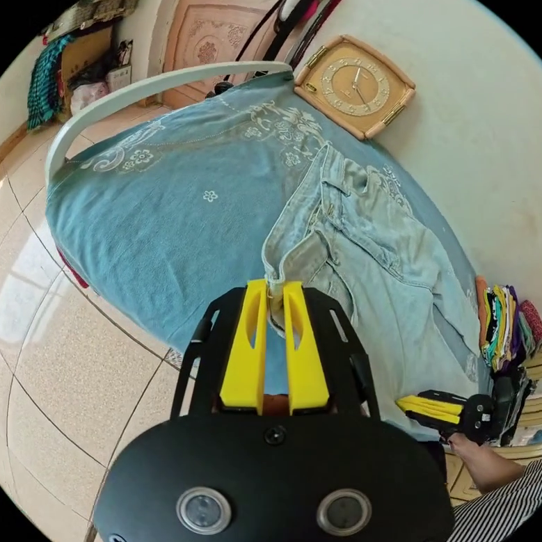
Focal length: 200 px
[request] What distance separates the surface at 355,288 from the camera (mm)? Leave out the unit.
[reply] 284
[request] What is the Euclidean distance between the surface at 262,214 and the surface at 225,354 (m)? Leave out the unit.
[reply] 0.238
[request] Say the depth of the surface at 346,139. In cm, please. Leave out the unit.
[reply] 50.3
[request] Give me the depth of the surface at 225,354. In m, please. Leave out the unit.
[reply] 0.073
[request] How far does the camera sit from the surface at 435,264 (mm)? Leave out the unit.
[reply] 428
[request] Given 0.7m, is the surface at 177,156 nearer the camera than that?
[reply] yes
